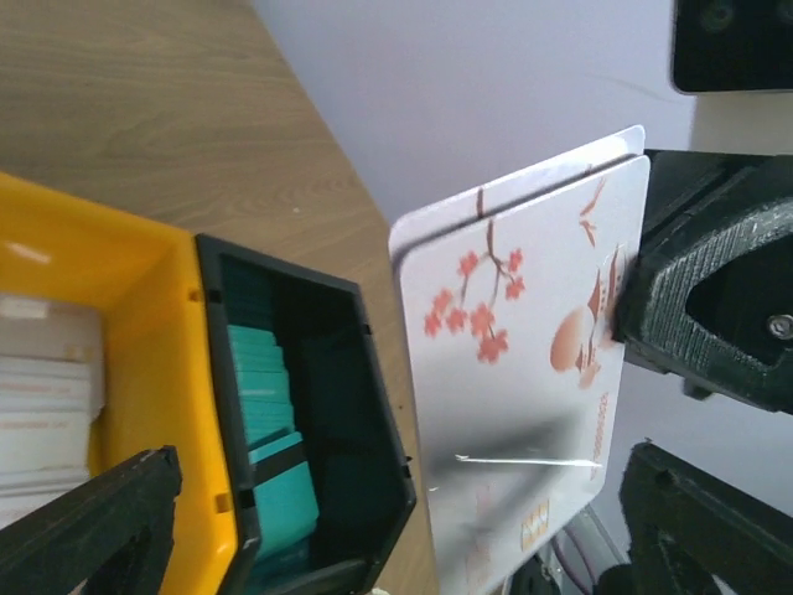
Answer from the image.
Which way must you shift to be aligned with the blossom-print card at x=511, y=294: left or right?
Right.

